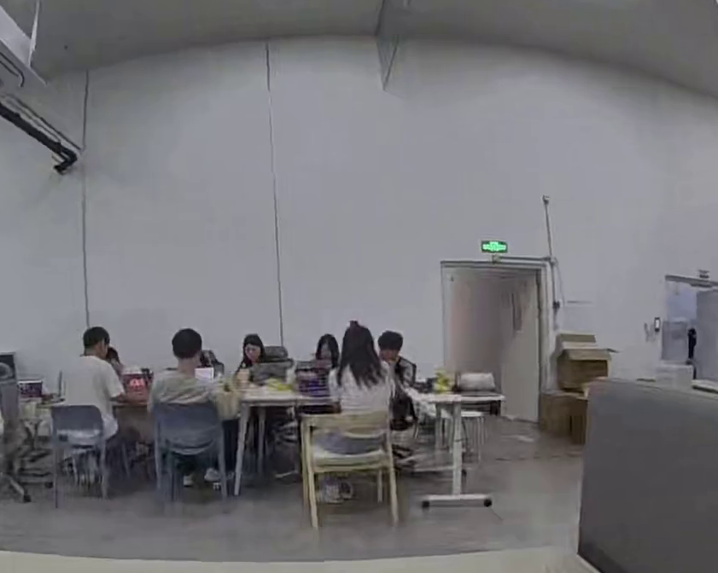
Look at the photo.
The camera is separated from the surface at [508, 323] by 6.74 m.
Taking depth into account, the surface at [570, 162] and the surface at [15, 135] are 7.85 m apart.
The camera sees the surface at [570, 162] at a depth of 6.59 m.
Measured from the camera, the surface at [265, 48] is 6.33 m away.
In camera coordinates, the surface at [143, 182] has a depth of 5.91 m.
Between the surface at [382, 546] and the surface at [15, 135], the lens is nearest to the surface at [382, 546].
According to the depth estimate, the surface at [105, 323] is 5.62 m from the camera.
